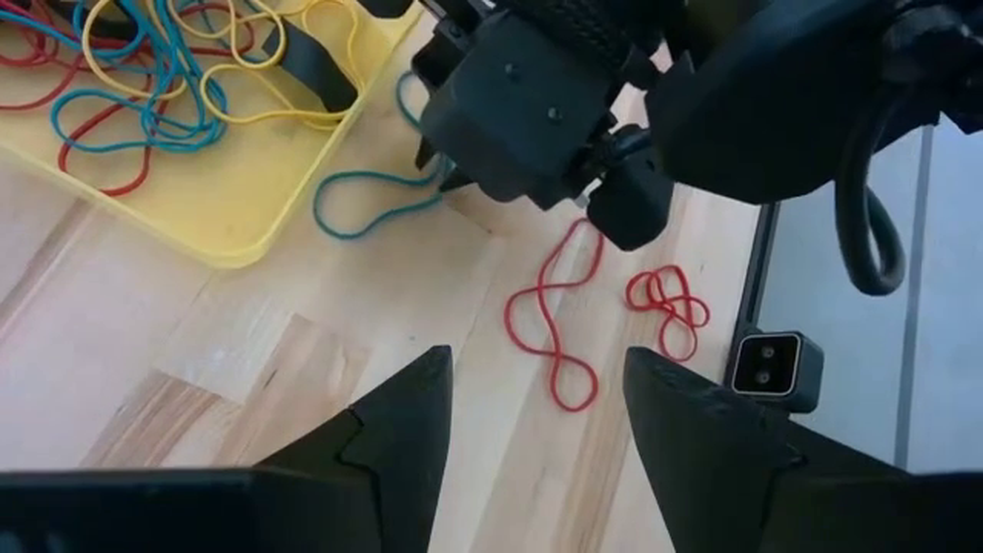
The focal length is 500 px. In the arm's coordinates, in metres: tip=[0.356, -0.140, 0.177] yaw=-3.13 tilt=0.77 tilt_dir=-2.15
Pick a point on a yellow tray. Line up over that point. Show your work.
Yellow tray: at (220, 194)
Spot straight below the gripper: (363, 396)
Error right in the image ≈ -0.075 m
Error up in the image ≈ 0.094 m
Image right, in the arm's axes = (cos(yaw), sin(yaw)) = (cos(-3.13), sin(-3.13)) = (-1.000, -0.012)
Image up, in the arm's axes = (-sin(yaw), cos(yaw)) = (0.012, -1.000)
Move = error right * image right + error up * image up = -0.075 * (-1.000, -0.012) + 0.094 * (0.012, -1.000) = (0.076, -0.093) m
Goal = tip + move = (0.356, -0.140) + (0.076, -0.093) = (0.432, -0.233) m
Length of the move = sqrt(0.076^2 + (-0.093)^2) = 0.120 m
Lined up before the move (within 0.02 m)? 0.120 >= 0.02, so no
